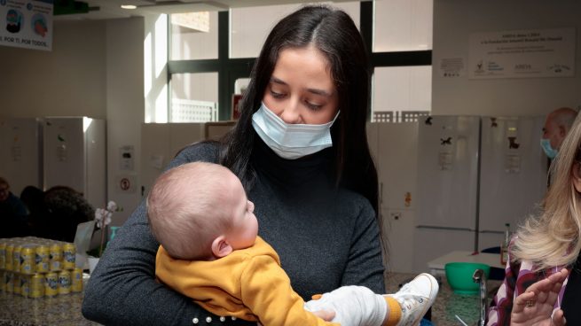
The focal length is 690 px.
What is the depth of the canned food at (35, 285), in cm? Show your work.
Endpoints: (37, 273), (37, 297)
Actual size ≈ 11.2 cm
Size in the image = 297 - 273 = 24 px
Distance from the camera = focal length × actual size / size in the image = 690 × 11.2 / 24 = 322.0 cm
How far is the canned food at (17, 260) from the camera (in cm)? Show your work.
Endpoints: (17, 244), (16, 271)
Actual size ≈ 12.5 cm
Size in the image = √((17 - 16)² + (271 - 244)²) = 27 px
Distance from the camera = focal length × actual size / size in the image = 690 × 12.5 / 27 = 319.4 cm
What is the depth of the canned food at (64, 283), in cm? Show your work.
Endpoints: (64, 270), (64, 294)
Actual size ≈ 11.4 cm
Size in the image = 294 - 270 = 24 px
Distance from the camera = focal length × actual size / size in the image = 690 × 11.4 / 24 = 327.8 cm
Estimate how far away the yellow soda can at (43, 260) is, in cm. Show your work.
Endpoints: (42, 245), (42, 273)
Actual size ≈ 13.0 cm
Size in the image = 273 - 245 = 28 px
Distance from the camera = focal length × actual size / size in the image = 690 × 13.0 / 28 = 320.4 cm
